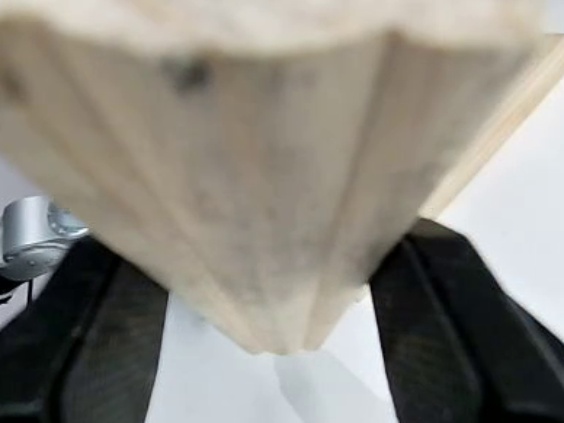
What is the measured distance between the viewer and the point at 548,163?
0.943 ft

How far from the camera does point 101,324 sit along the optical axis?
0.060m

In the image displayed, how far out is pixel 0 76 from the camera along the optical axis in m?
0.042

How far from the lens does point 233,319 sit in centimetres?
9.9

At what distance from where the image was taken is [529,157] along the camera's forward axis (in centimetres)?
29.7

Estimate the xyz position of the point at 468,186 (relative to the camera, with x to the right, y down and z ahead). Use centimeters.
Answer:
(12.4, -1.7, 30.5)

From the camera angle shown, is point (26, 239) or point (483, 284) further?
point (26, 239)

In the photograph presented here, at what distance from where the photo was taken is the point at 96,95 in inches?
1.78

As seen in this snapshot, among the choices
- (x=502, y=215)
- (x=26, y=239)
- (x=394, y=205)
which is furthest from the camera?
(x=26, y=239)

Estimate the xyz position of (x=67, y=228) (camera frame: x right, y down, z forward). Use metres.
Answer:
(-0.181, 0.015, 0.361)

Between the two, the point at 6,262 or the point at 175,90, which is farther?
the point at 6,262

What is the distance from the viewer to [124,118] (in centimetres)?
4.7

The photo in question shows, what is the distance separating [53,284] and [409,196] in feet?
0.173

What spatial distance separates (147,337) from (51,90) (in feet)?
0.159

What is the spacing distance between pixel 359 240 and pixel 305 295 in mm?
21

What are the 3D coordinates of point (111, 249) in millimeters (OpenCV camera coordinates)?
(-26, 6, 67)

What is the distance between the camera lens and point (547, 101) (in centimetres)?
32.2

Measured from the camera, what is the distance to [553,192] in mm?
272

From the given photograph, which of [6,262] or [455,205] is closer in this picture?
[455,205]

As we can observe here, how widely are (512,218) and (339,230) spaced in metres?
0.244

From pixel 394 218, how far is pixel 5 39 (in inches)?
2.11

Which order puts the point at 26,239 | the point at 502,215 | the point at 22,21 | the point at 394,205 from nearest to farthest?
the point at 22,21 → the point at 394,205 → the point at 502,215 → the point at 26,239
